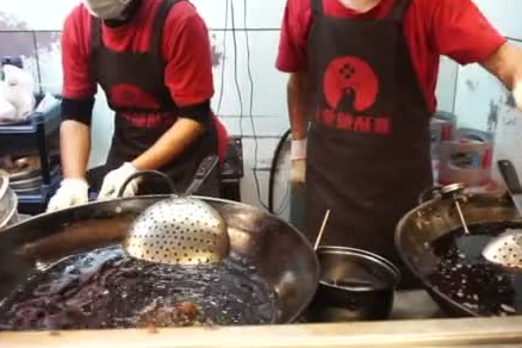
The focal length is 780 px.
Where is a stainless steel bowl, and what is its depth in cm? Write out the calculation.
Location: (353, 286)
Opposite edges: (315, 296), (399, 274)
Apparent span = sqrt((399 - 315)^2 + (296 - 274)^2) = 87 px
Real span ≈ 19.0 cm
Distance from the camera = focal length * real span / apparent span = 780 * 19.0 / 87 = 170.3 cm
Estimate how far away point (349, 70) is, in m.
2.73
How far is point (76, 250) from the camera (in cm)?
206.6
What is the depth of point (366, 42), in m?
2.67
